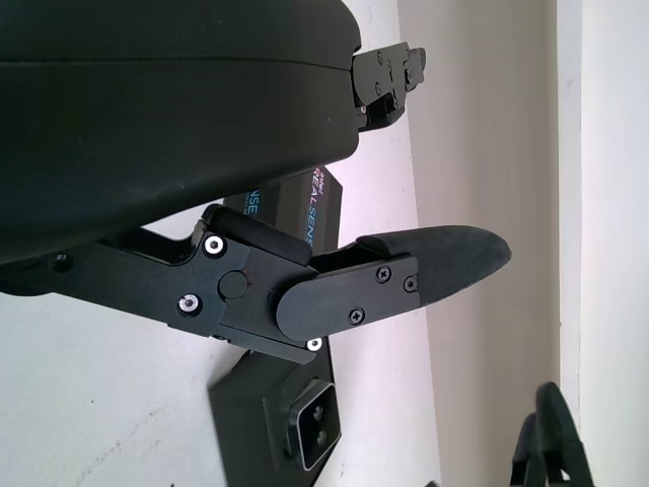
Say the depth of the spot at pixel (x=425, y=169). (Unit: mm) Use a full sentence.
In this image, the depth of the spot at pixel (x=425, y=169) is roughly 581 mm.
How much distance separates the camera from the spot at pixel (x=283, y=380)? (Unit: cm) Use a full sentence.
The spot at pixel (x=283, y=380) is at a depth of 20.7 cm.
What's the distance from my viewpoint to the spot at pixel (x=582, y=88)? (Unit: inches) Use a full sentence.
The depth of the spot at pixel (x=582, y=88) is 18.5 in.
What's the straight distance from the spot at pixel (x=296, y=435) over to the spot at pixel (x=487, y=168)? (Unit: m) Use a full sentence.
The vector from the spot at pixel (x=296, y=435) to the spot at pixel (x=487, y=168) has a length of 0.458 m.
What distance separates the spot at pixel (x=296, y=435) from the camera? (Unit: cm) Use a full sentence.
In camera coordinates, the spot at pixel (x=296, y=435) has a depth of 20.5 cm.
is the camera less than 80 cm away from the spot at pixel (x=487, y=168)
yes
